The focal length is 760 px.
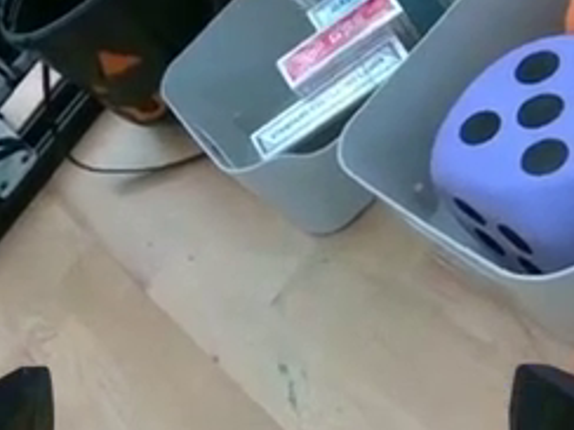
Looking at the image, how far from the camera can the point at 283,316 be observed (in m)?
0.43

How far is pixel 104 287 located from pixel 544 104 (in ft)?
1.11

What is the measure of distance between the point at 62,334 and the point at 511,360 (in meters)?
0.32

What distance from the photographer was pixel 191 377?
0.44 meters

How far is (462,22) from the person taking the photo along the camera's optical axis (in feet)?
1.20

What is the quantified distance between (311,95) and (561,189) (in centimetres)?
16.1

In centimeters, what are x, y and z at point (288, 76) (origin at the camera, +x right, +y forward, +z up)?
(-0.1, 41.1, 7.3)

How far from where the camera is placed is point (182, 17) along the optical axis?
19.82 inches

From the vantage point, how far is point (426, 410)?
1.152 feet

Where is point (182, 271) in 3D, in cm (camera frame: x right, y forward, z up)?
(-7.0, 49.6, -3.8)

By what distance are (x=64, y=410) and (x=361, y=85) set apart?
0.28m

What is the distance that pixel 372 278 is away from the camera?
1.341 feet

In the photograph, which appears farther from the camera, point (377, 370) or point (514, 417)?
point (377, 370)

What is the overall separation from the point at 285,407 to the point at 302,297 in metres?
0.07

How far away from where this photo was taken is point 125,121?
579 millimetres

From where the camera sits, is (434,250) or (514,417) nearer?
(514,417)

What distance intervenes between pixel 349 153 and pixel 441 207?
0.06 m

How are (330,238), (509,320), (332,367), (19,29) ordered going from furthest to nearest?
1. (19,29)
2. (330,238)
3. (332,367)
4. (509,320)

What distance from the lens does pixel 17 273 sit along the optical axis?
610 millimetres

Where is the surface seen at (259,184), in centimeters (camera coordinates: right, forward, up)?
(-1.6, 42.0, 1.6)

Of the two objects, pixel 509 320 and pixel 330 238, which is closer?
pixel 509 320

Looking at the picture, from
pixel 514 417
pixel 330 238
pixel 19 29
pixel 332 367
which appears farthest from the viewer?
pixel 19 29

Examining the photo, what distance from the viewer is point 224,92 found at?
1.611 ft
